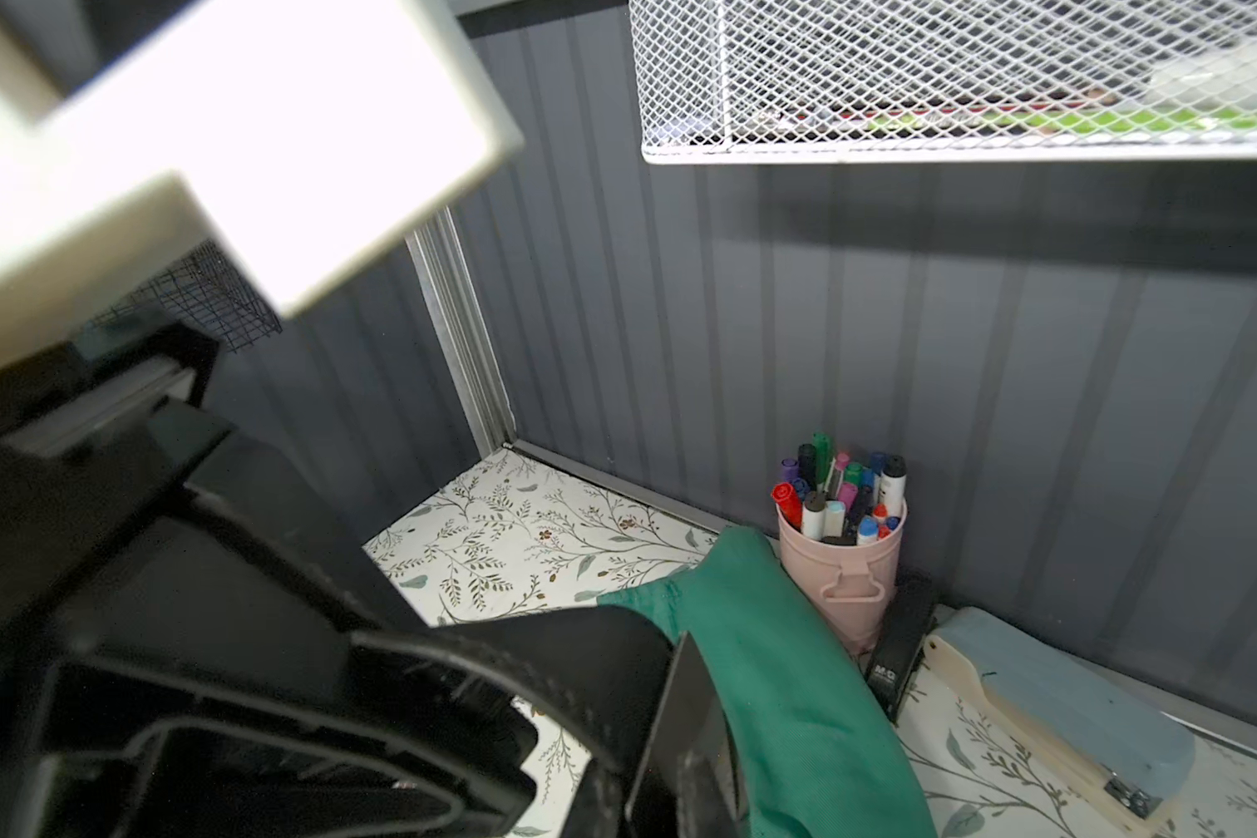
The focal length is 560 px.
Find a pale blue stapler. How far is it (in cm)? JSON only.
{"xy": [1119, 752], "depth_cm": 32.0}
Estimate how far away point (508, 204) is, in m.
0.595
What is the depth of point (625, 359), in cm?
60.1
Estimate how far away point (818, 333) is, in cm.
44.5
